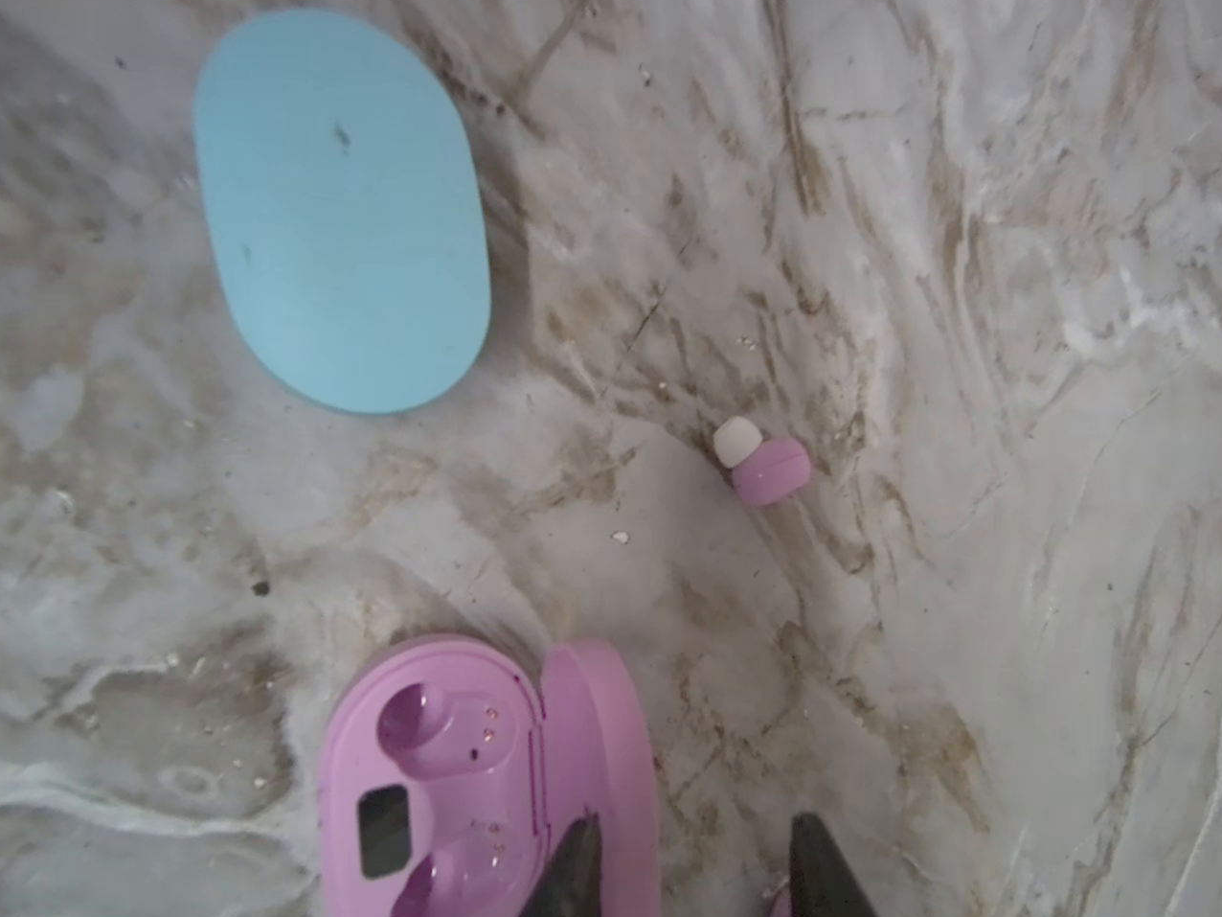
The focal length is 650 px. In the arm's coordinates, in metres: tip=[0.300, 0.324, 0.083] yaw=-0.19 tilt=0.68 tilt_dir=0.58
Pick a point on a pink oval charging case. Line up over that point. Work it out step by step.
Pink oval charging case: pixel (465, 761)
Where the gripper would land: (681, 845)
Gap right in the image ≈ -0.021 m
Gap up in the image ≈ 0.000 m
Image right, in the arm's axes = (cos(yaw), sin(yaw)) = (cos(-0.19), sin(-0.19)) = (0.982, -0.189)
Image up, in the arm's axes = (-sin(yaw), cos(yaw)) = (0.189, 0.982)
Move = gap right × image right + gap up × image up = -0.021 × (0.982, -0.189) + 0.000 × (0.189, 0.982) = (-0.021, 0.004) m
Goal = tip + move = (0.300, 0.324) + (-0.021, 0.004) = (0.279, 0.328) m
Distance to move = √((-0.021)² + 0.004²) = 0.021 m
Lined up to begin with (within 0.02 m)? 0.021 ≥ 0.02, so no
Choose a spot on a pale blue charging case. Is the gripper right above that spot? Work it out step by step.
Pale blue charging case: pixel (331, 146)
Where the gripper would land: (681, 845)
Gap right in the image ≈ -0.044 m
Gap up in the image ≈ 0.101 m
Image right, in the arm's axes = (cos(yaw), sin(yaw)) = (cos(-0.19), sin(-0.19)) = (0.982, -0.189)
Image up, in the arm's axes = (-sin(yaw), cos(yaw)) = (0.189, 0.982)
Move = gap right × image right + gap up × image up = -0.044 × (0.982, -0.189) + 0.101 × (0.189, 0.982) = (-0.024, 0.107) m
Goal = tip + move = (0.300, 0.324) + (-0.024, 0.107) = (0.276, 0.431) m
Distance to move = √((-0.024)² + 0.107²) = 0.110 m
Lined up (within 0.02 m)? 0.110 ≥ 0.02, so no
